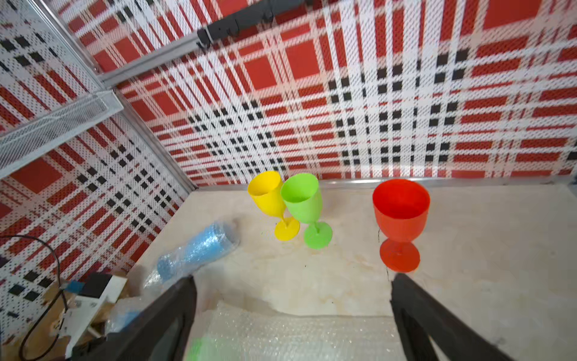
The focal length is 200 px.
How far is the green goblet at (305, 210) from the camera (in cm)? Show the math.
Real span ~ 18.8 cm
Opposite edges: (295, 174), (316, 249)
Span in the image = sqrt((316 - 295)**2 + (249 - 174)**2) = 78 px
Depth = focal length * real span / span in the image = 200 * 18.8 / 78 = 48.2 cm
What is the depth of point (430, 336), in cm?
7.0
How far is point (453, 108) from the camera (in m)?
0.451
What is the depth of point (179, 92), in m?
0.615
